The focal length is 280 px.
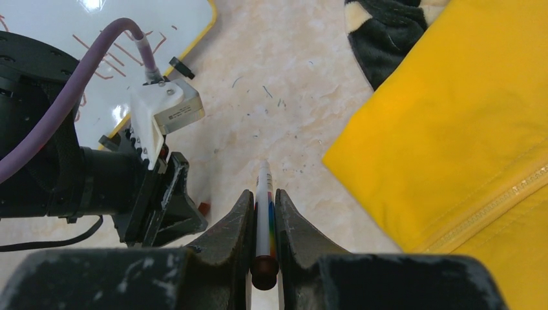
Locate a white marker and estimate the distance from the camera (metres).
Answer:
[263,206], 0.128 metres

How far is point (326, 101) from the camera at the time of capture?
0.330 m

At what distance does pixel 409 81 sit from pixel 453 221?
129mm

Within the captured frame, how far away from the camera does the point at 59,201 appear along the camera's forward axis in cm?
20.1

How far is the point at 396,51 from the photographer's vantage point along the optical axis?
30.1cm

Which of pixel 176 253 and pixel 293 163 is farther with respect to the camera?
pixel 293 163

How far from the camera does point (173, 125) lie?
0.226 m

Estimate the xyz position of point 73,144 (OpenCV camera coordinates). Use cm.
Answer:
(-14.0, -0.9, 19.4)

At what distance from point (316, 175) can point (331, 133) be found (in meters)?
0.052

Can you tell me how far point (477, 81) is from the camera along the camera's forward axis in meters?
0.230

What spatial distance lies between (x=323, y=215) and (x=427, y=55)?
0.183 meters

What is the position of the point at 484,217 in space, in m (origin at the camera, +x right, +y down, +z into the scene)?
(0.155, 0.044, 0.203)

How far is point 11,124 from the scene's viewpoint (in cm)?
15.9

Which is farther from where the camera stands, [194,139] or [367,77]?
[194,139]

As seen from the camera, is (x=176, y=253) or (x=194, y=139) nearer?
(x=176, y=253)

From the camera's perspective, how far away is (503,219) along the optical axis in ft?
0.648

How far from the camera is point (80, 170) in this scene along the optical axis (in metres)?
0.206

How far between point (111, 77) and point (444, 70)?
409 millimetres
